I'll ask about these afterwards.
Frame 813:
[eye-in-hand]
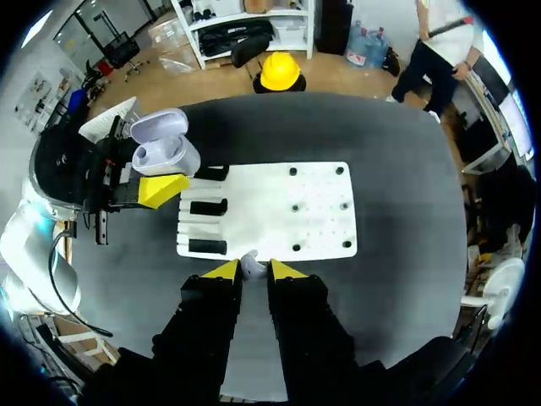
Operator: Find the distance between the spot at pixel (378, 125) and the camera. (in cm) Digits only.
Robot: 30.6
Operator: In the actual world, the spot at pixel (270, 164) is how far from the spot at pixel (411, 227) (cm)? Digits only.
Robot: 29.3
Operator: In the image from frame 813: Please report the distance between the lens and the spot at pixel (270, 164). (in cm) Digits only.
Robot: 30.0
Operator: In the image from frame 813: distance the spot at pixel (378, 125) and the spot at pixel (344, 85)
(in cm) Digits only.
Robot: 136.6
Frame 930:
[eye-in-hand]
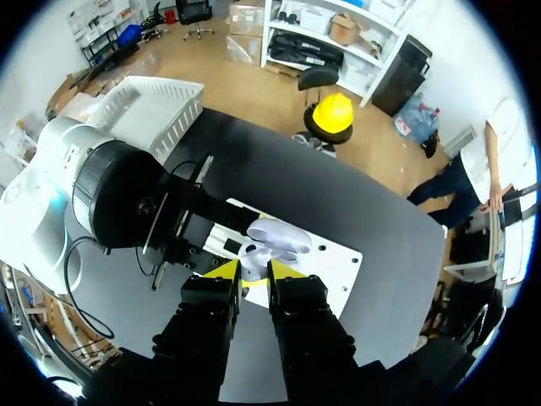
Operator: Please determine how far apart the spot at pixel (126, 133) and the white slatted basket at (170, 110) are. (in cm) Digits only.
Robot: 14.6
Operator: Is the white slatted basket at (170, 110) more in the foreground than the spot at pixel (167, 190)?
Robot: No.
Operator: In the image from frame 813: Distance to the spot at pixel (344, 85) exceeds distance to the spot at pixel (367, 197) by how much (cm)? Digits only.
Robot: 98.0
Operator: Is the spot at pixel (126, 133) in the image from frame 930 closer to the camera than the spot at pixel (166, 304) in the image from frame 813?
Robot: No.
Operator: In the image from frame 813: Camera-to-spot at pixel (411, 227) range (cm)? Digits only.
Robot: 24.5
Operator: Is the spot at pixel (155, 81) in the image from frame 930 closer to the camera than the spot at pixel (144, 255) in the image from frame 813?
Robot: No.
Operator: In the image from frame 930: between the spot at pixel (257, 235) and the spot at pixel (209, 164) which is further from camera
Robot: spot at pixel (209, 164)
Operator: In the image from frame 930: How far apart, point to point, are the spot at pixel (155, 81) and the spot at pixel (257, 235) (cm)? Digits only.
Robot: 50.6
